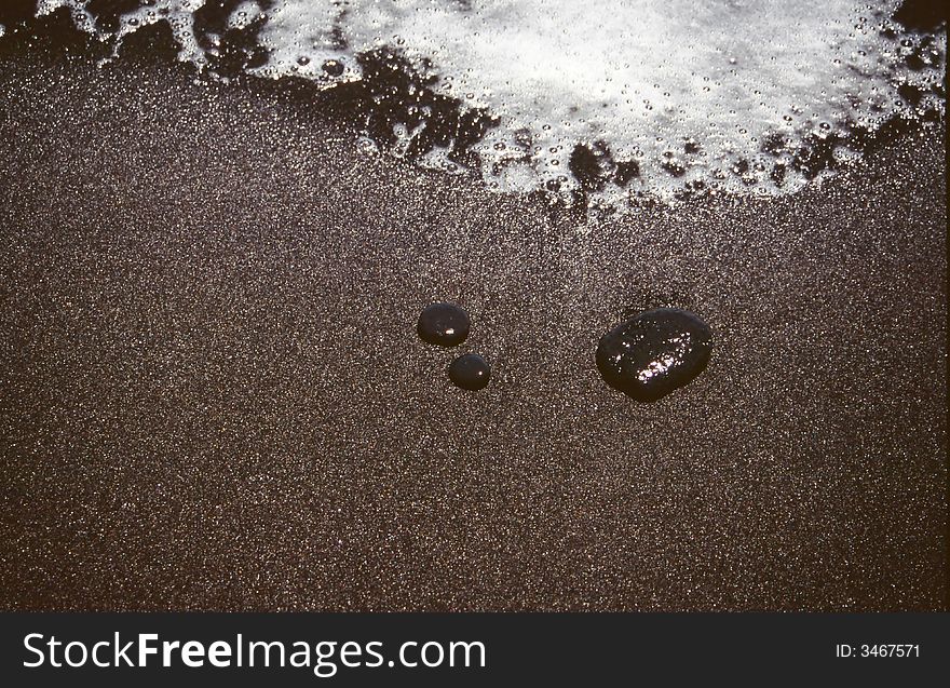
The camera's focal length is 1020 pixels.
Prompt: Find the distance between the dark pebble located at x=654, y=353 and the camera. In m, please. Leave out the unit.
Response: 0.672

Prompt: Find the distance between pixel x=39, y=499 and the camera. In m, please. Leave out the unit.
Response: 0.649

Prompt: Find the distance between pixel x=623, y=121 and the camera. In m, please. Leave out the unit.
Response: 0.722

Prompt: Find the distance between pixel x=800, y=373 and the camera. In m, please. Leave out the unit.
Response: 0.679

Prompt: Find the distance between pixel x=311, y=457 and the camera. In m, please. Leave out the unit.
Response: 0.659

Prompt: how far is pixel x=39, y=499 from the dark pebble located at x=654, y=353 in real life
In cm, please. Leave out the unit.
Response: 40.8

